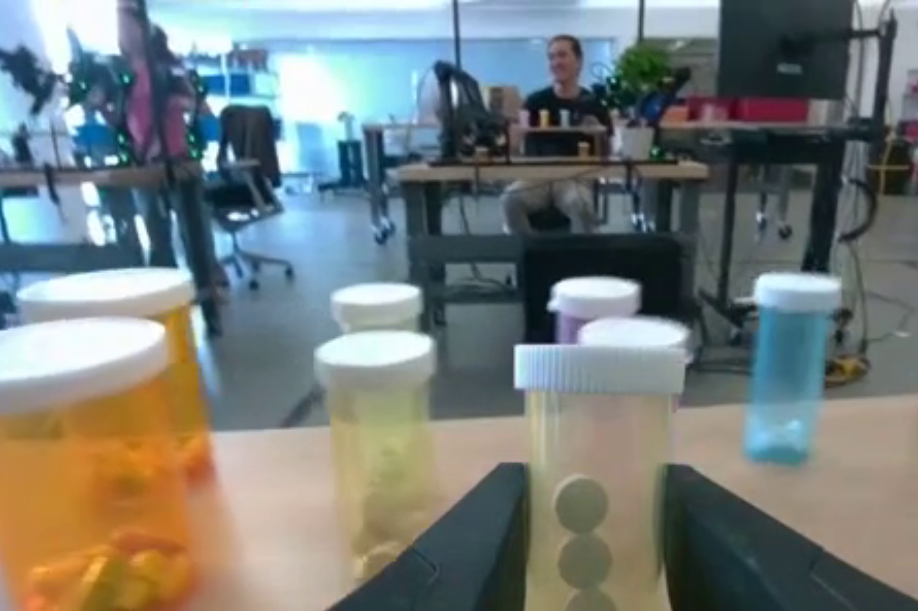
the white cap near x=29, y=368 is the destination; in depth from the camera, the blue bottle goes closer
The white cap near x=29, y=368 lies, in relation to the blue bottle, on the left side of it in the image.
